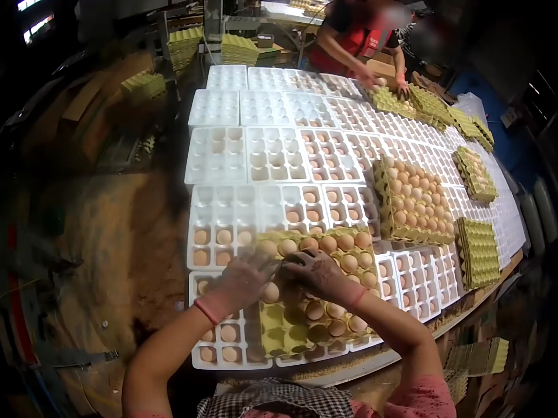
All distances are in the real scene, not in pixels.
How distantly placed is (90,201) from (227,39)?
1725 millimetres

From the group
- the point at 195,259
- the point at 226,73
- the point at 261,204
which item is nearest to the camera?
the point at 195,259

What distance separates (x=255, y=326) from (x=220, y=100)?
0.809 m

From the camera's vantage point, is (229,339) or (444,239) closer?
(229,339)

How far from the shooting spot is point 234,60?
1.014 metres

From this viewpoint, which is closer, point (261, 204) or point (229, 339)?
point (229, 339)

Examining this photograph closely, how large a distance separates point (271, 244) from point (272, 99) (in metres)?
0.636

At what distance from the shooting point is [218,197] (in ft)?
1.905

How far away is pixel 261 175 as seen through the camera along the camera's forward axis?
2.083 ft

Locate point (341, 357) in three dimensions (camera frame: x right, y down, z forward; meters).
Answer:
(0.216, 0.496, 0.566)

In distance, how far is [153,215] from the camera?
1.406 metres

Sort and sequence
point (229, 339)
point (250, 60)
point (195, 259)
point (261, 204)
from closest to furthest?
point (229, 339) → point (195, 259) → point (261, 204) → point (250, 60)

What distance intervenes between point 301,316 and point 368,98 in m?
1.044

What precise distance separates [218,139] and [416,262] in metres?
0.778

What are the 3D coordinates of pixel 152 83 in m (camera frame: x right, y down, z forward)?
(-0.944, -0.959, 1.202)

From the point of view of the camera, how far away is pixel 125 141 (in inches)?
57.16

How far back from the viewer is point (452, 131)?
3.462 ft

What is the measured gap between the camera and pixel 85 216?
126.4 cm

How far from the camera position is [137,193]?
1458mm

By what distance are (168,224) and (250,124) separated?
3.453 ft

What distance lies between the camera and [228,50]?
36.33 inches

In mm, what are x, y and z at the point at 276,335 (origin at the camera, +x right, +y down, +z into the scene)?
(-2, 272, 401)

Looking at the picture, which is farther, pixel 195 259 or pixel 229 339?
pixel 195 259
